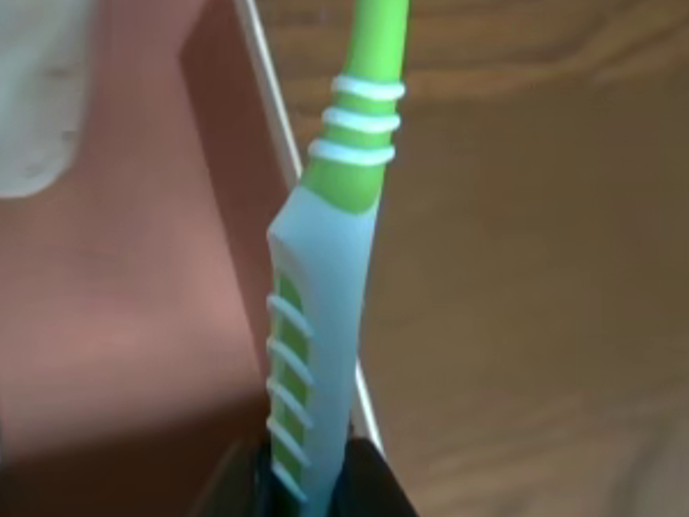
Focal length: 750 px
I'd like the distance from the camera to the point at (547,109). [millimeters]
Around 389 mm.

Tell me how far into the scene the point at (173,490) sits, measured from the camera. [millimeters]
287 mm or so.

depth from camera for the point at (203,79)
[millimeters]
Depth: 288 mm.

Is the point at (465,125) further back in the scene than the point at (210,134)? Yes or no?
yes

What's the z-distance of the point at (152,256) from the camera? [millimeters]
The point at (152,256) sits about 295 mm away.

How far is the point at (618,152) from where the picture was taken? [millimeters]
Looks like 403 mm.

